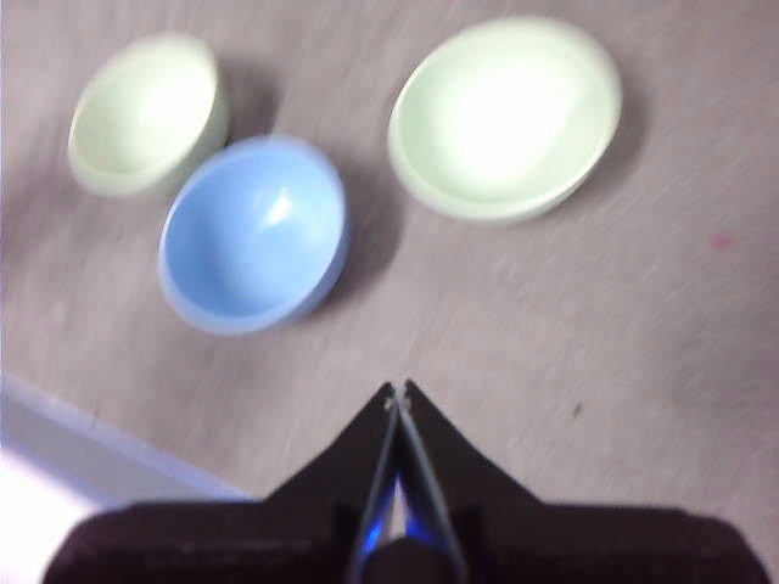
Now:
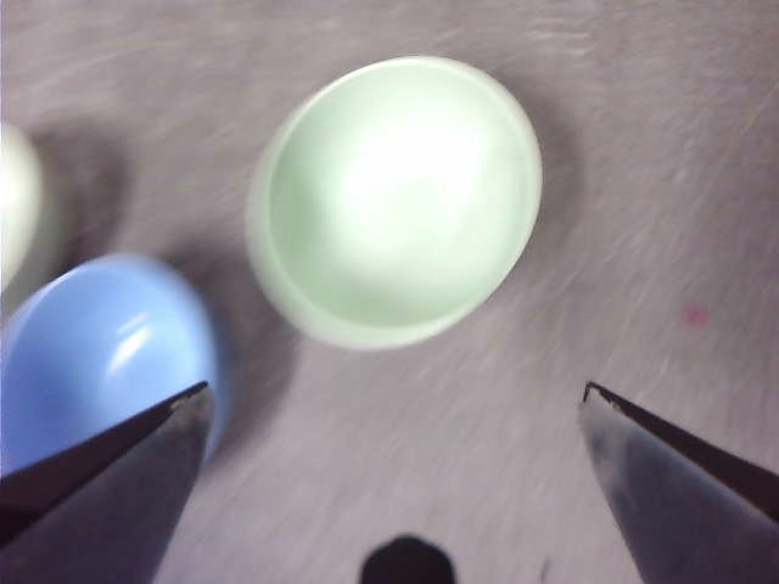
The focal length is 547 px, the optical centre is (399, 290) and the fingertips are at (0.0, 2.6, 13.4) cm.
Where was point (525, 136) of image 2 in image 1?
[605, 87]
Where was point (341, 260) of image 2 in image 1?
[450, 168]
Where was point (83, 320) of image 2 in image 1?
[243, 188]
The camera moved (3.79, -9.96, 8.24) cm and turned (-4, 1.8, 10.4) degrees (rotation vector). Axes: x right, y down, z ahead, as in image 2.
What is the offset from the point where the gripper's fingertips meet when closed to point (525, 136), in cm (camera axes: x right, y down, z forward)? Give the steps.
In image 1: (605, 87)
Lens distortion: small
Without the rotation = (605, 87) rotated by (4, -1.8, -10.4) degrees = (548, 11)
Parallax in y = 11 − 136 = -125 px
Pixels from centre = 11 − 290 = -279 px
Depth = (focal length × move down − pixels from centre × move ahead) ÷ parallax = (547 × (-9.96) − (-279) × 8.24) ÷ (-125) = (-5448.12 − (-2298.96)) ÷ (-125) = -3149.16 ÷ (-125) = 25.2 cm
Right of the camera = (x − centre x) × depth ÷ focal length = (525 − 399) × 25.2 ÷ 547 = 5.8 cm
Down from the camera = (y − centre y) × depth ÷ focal length = (136 − 290) × 25.2 ÷ 547 = -7.1 cm
From the fingertips = (right, down, depth) − fingertips = (5.8, -7.1, 25.2) − (0.0, 2.6, 13.4) = (5.8, -9.7, 11.8) cm
Between the fingers? no
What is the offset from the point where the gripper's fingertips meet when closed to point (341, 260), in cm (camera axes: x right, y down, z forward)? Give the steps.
In image 1: (450, 168)
Lens distortion: small
Without the rotation = (450, 168) rotated by (4, -1.8, -10.4) degrees = (407, 122)
Parallax in y = 122 − 260 = -138 px
Pixels from centre = 122 − 290 = -168 px
Depth = (focal length × move down − pixels from centre × move ahead) ÷ parallax = (547 × (-9.96) − (-168) × 8.24) ÷ (-138) = (-5448.12 − (-1384.32)) ÷ (-138) = -4063.8 ÷ (-138) = 29.4 cm
Right of the camera = (x − centre x) × depth ÷ focal length = (341 − 399) × 29.4 ÷ 547 = -3.1 cm
Down from the camera = (y − centre y) × depth ÷ focal length = (260 − 290) × 29.4 ÷ 547 = -1.6 cm
From the fingertips = (right, down, depth) − fingertips = (-3.1, -1.6, 29.4) − (0.0, 2.6, 13.4) = (-3.1, -4.2, 16.0) cm
Between the fingers? no
